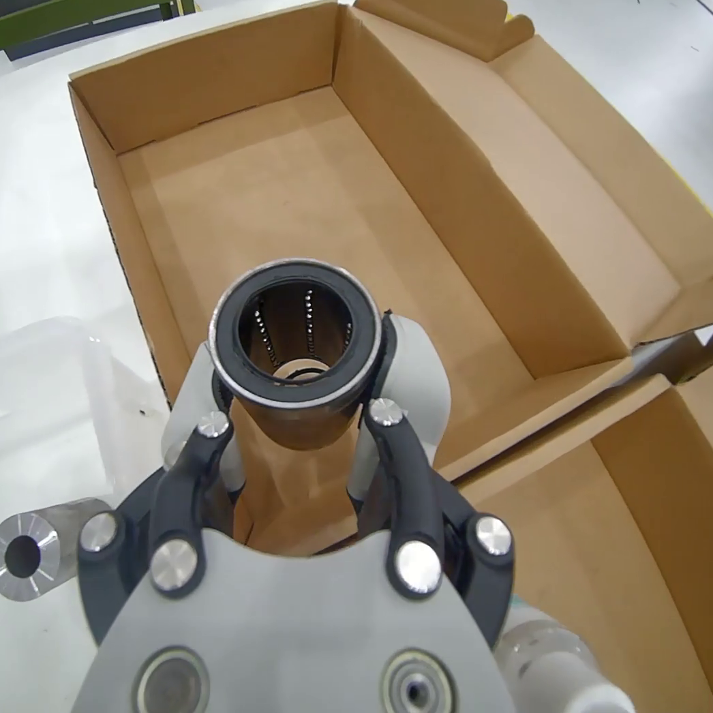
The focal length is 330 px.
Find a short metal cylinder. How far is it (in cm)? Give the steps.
Location: (20, 557)
Edges: (41, 509), (58, 585)
Size in pixels = √((58 - 41)² + (585 - 509)²) = 78 px
Physical size ≈ 3.4 cm
Depth = focal length × physical size / size in pixels = 330 × 3.4 / 78 = 14.4 cm
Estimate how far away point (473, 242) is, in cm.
21.4
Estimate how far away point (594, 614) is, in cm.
16.9
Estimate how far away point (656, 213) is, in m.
0.26
